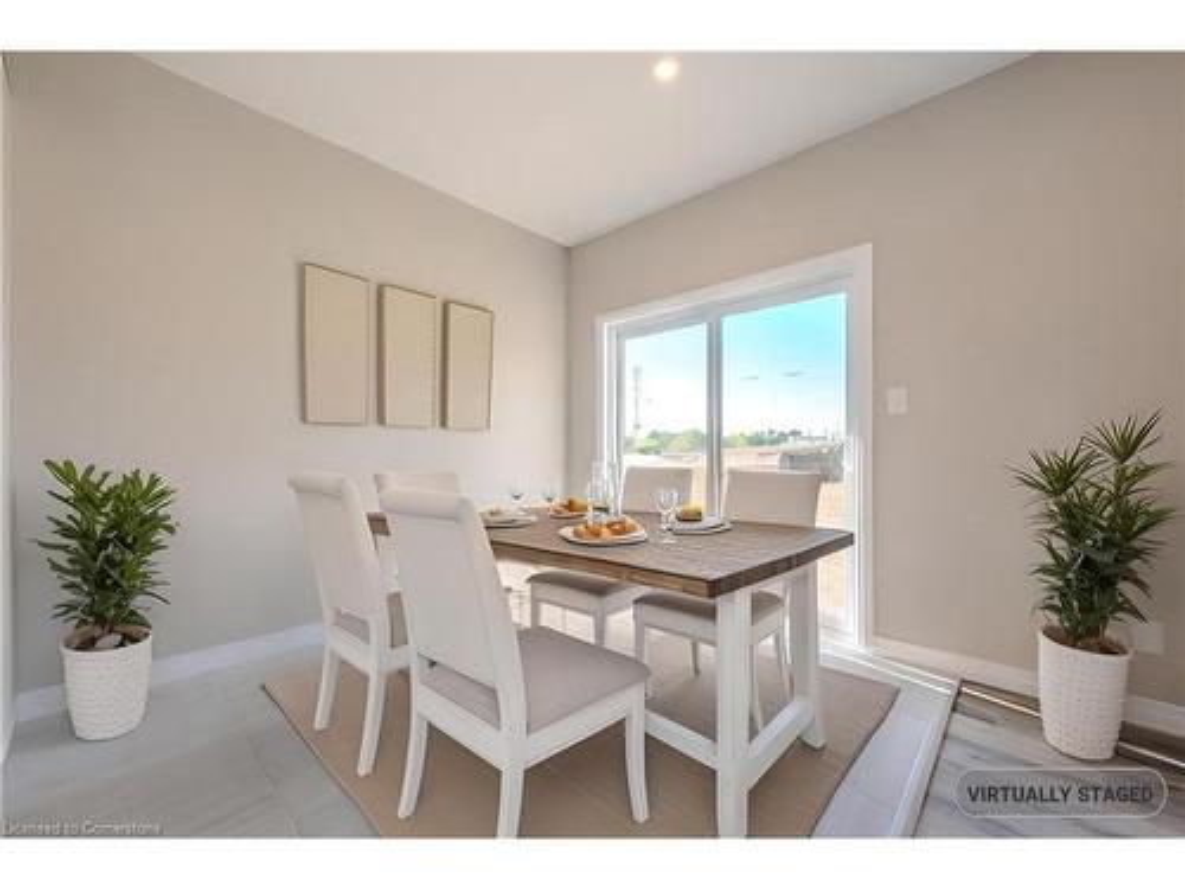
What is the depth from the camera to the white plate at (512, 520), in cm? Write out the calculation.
Edge pixels: (481, 518), (537, 519)
Real size parallel to the image plane: about 22.5 cm
Size in pixels = sqrt((537 - 481)^2 + (519 - 518)^2) = 56 px
Focal length: about 480 px
Distance from the camera = focal length * real size / size in pixels = 480 * 22.5 / 56 = 192.9 cm
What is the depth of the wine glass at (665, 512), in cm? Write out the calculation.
Edge pixels: (667, 489), (667, 543)
Real size parallel to the image plane: about 19.5 cm
Size in pixels = 543 - 489 = 54 px
Distance from the camera = focal length * real size / size in pixels = 480 * 19.5 / 54 = 173.3 cm
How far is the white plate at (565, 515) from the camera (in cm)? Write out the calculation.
Edge pixels: (548, 514), (585, 516)
Real size parallel to the image plane: about 16.2 cm
Size in pixels = sqrt((585 - 548)^2 + (516 - 514)^2) = 37 px
Distance from the camera = focal length * real size / size in pixels = 480 * 16.2 / 37 = 210.2 cm
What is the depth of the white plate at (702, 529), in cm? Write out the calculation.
Edge pixels: (673, 529), (731, 527)
Real size parallel to the image plane: about 20.6 cm
Size in pixels = sqrt((731 - 673)^2 + (529 - 527)^2) = 58 px
Distance from the camera = focal length * real size / size in pixels = 480 * 20.6 / 58 = 170.5 cm
